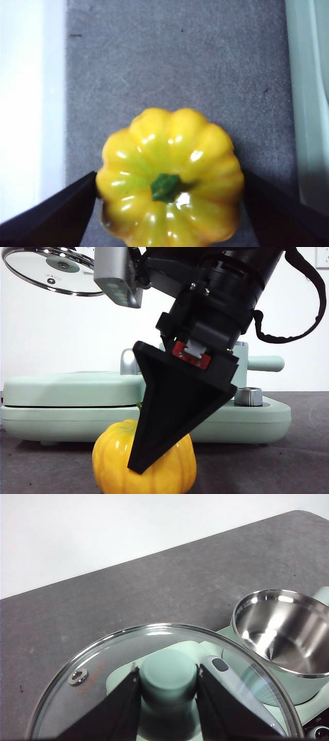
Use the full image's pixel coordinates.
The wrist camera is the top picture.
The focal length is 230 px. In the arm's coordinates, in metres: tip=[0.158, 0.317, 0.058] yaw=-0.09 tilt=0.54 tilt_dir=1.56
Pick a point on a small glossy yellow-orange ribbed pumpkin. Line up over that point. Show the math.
Small glossy yellow-orange ribbed pumpkin: pixel (169, 175)
Where the gripper would land: (170, 178)
Error right in the image ≈ 0.000 m
Error up in the image ≈ 0.003 m
Image right, in the arm's axes = (cos(yaw), sin(yaw)) = (cos(-0.09), sin(-0.09)) = (0.996, -0.090)
Image up, in the arm's axes = (-sin(yaw), cos(yaw)) = (0.090, 0.996)
Move = error right * image right + error up * image up = 0.000 * (0.996, -0.090) + 0.003 * (0.090, 0.996) = (0.000, 0.003) m
Target = tip + move = (0.158, 0.317) + (0.000, 0.003) = (0.158, 0.320) m
Distance to move = sqrt(0.000^2 + 0.003^2) = 0.003 m
Lined up before the move (within 0.02 m)? 0.003 < 0.02, so yes
